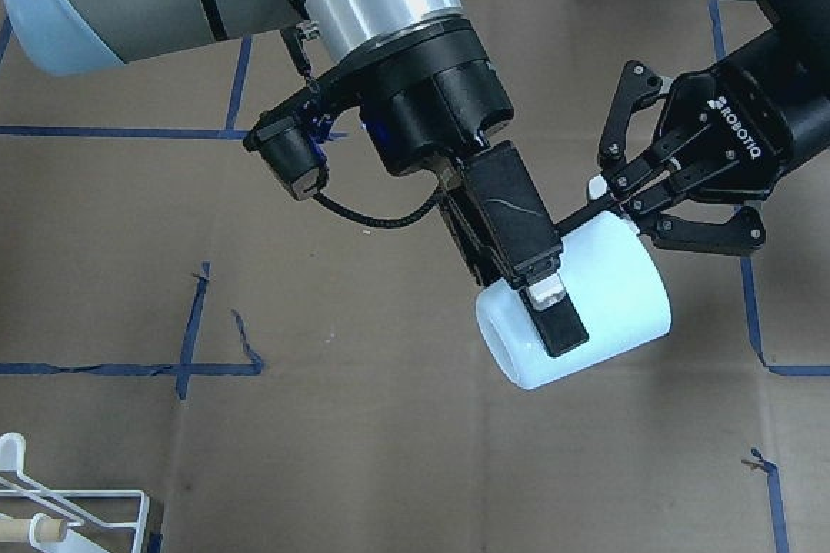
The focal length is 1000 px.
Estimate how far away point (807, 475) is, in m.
0.821
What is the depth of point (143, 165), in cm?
94.0
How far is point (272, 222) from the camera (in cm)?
91.1
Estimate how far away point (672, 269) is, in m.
0.910
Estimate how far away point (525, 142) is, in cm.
97.1
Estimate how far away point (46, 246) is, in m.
0.896
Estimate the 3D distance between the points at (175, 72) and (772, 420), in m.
0.663
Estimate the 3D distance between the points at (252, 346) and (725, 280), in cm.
42.1
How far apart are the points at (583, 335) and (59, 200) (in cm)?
63.4
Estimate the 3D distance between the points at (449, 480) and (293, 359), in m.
0.173
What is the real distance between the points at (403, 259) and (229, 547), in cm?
28.0
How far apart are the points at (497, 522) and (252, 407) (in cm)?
22.7
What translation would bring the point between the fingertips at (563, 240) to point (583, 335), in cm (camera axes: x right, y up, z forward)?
1.0, -4.6, -5.2
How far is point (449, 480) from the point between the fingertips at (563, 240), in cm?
33.8
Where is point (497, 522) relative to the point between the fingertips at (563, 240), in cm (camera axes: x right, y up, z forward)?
-5.2, -22.8, 24.4
